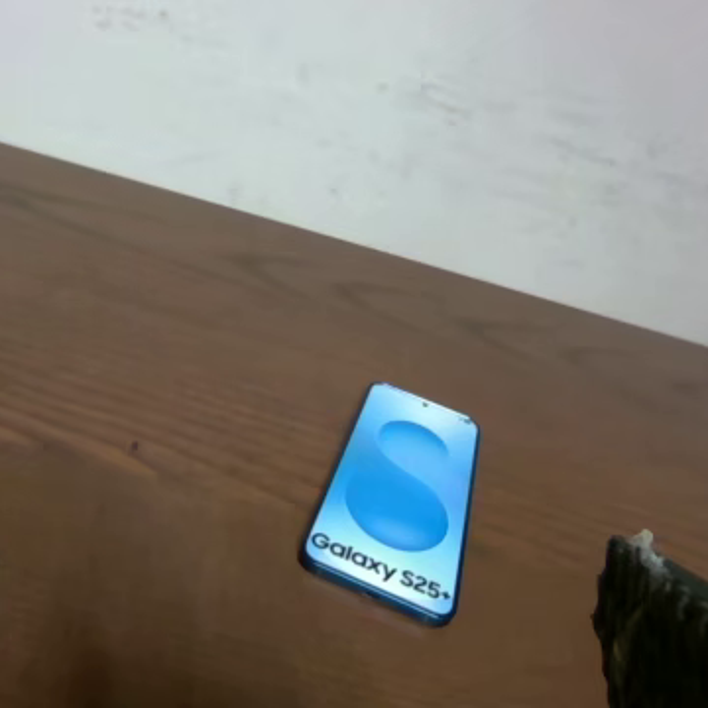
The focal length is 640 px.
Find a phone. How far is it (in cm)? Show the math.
Position in the image: (384, 541)
Endpoints: (335, 470), (467, 528)
Size in the image = sqrt((467 - 335)^2 + (528 - 470)^2) = 144 px
Physical size ≈ 7.4 cm
Distance from the camera = focal length * physical size / size in the image = 640 * 7.4 / 144 = 32.9 cm
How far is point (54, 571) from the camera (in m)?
0.257
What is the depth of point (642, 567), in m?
0.086
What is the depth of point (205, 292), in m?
0.467
